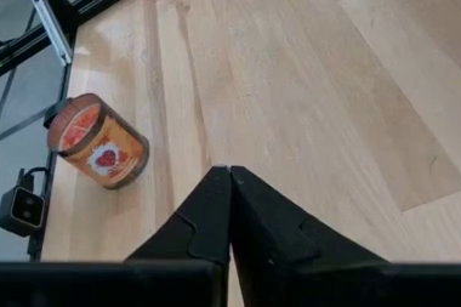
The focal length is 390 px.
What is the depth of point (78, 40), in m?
0.755
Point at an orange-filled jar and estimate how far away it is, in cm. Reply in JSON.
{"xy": [95, 140], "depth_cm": 40.5}
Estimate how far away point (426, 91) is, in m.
0.329
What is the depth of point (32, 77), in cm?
289.3
